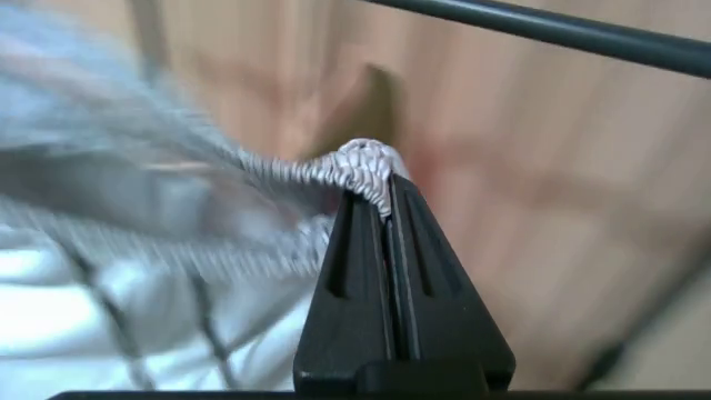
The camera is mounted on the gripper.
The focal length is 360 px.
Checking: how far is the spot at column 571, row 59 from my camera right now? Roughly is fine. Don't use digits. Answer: forty-four centimetres
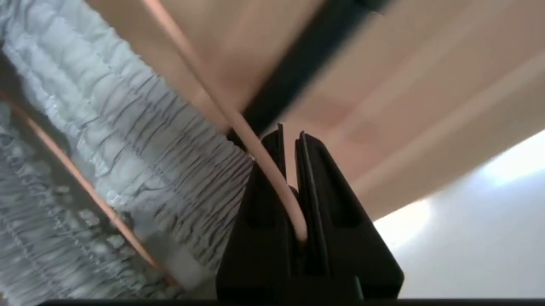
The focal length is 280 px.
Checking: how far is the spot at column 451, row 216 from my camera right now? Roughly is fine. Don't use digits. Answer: sixty-nine centimetres
